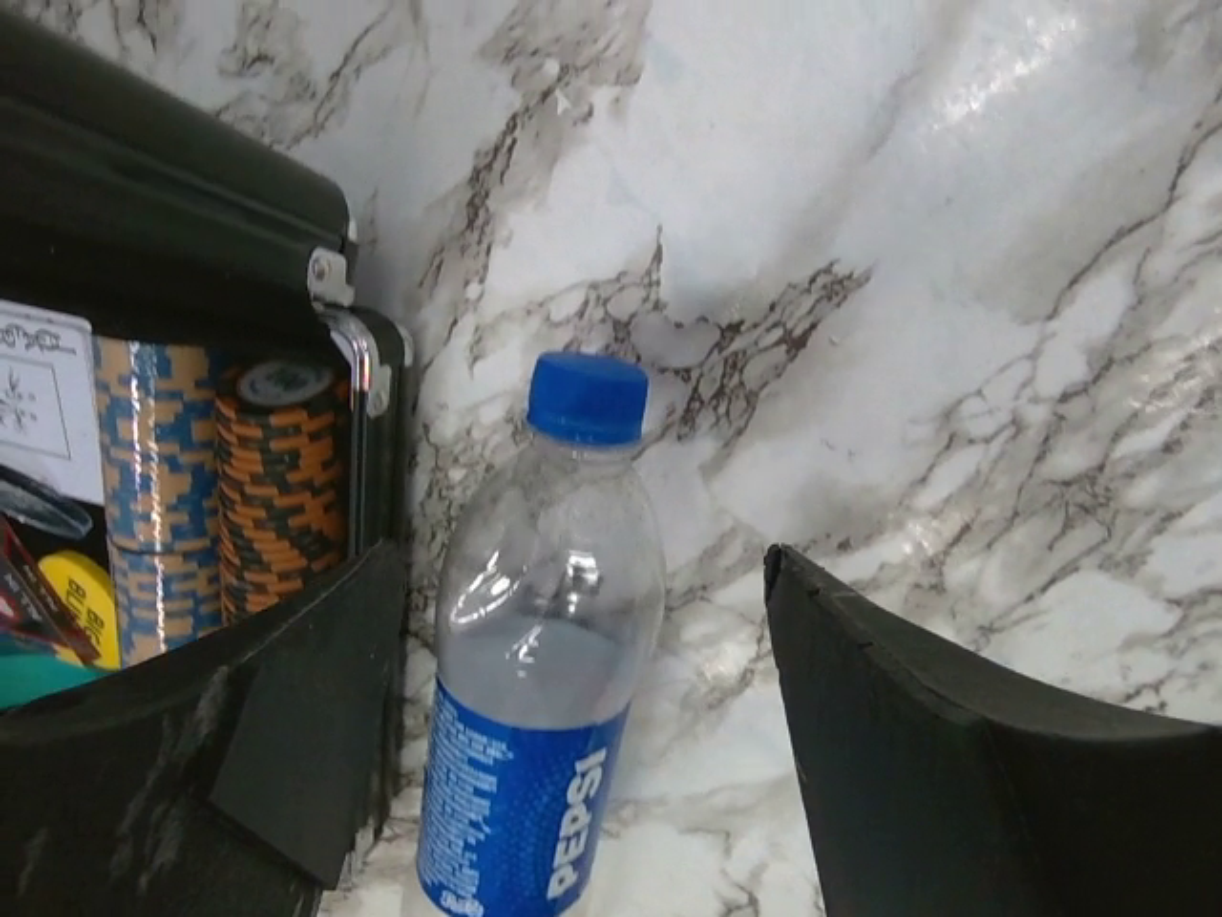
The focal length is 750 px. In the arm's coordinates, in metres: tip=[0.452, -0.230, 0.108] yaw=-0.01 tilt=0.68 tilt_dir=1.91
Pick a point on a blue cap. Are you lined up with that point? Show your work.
Blue cap: pixel (587, 400)
Spot straight below the gripper: (669, 464)
Error right in the image ~ -0.012 m
Error up in the image ~ 0.026 m
Image right, in the arm's axes = (cos(yaw), sin(yaw)) = (cos(-0.01), sin(-0.01)) = (1.000, -0.010)
Image up, in the arm's axes = (-sin(yaw), cos(yaw)) = (0.010, 1.000)
Move = error right * image right + error up * image up = -0.012 * (1.000, -0.010) + 0.026 * (0.010, 1.000) = (-0.012, 0.026) m
Goal = tip + move = (0.452, -0.230) + (-0.012, 0.026) = (0.440, -0.204) m
Distance to move = sqrt((-0.012)**2 + 0.026**2) = 0.029 m
Lined up (within 0.02 m)? 0.029 >= 0.02, so no
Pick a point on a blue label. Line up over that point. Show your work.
Blue label: pixel (516, 797)
Spot straight below the gripper: (669, 464)
Error right in the image ~ -0.030 m
Error up in the image ~ -0.083 m
Image right, in the arm's axes = (cos(yaw), sin(yaw)) = (cos(-0.01), sin(-0.01)) = (1.000, -0.010)
Image up, in the arm's axes = (-sin(yaw), cos(yaw)) = (0.010, 1.000)
Move = error right * image right + error up * image up = -0.030 * (1.000, -0.010) + (-0.083) * (0.010, 1.000) = (-0.031, -0.083) m
Goal = tip + move = (0.452, -0.230) + (-0.031, -0.083) = (0.421, -0.313) m
Distance to move = sqrt((-0.031)**2 + (-0.083)**2) = 0.089 m
Lined up before moving (within 0.02 m)? 0.089 >= 0.02, so no
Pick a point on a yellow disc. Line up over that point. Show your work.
Yellow disc: pixel (79, 581)
Spot straight below the gripper: (669, 464)
Error right in the image ~ -0.219 m
Error up in the image ~ -0.054 m
Image right, in the arm's axes = (cos(yaw), sin(yaw)) = (cos(-0.01), sin(-0.01)) = (1.000, -0.010)
Image up, in the arm's axes = (-sin(yaw), cos(yaw)) = (0.010, 1.000)
Move = error right * image right + error up * image up = -0.219 * (1.000, -0.010) + (-0.054) * (0.010, 1.000) = (-0.220, -0.052) m
Goal = tip + move = (0.452, -0.230) + (-0.220, -0.052) = (0.232, -0.282) m
Distance to move = sqrt((-0.220)**2 + (-0.052)**2) = 0.226 m
Lined up before moving (within 0.02 m)? 0.226 >= 0.02, so no
